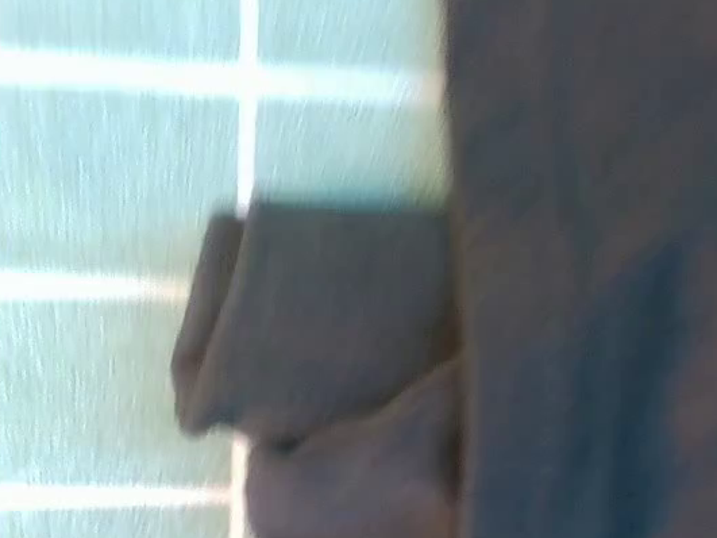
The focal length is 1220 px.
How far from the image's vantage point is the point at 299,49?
23.2 centimetres

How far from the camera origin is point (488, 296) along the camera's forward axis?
0.767 feet

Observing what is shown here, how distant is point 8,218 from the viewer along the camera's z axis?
0.760 ft

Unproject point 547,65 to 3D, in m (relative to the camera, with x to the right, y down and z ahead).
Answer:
(0.036, -0.039, 0.233)

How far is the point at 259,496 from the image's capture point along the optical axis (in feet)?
0.760

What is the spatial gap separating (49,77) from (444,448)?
3.88 inches

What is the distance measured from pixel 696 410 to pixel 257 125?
0.102 m

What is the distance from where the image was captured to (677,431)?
0.772 ft

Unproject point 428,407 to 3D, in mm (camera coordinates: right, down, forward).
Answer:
(13, 26, 231)

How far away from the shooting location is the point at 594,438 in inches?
9.14

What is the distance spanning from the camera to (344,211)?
0.767ft

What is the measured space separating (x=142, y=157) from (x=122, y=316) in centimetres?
3.0

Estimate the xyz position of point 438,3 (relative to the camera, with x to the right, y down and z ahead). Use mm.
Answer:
(15, -50, 232)

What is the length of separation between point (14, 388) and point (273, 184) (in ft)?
0.199

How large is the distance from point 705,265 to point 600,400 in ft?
0.113

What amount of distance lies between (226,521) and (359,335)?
44mm

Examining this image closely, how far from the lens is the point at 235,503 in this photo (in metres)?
0.235

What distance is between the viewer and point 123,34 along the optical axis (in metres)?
0.231
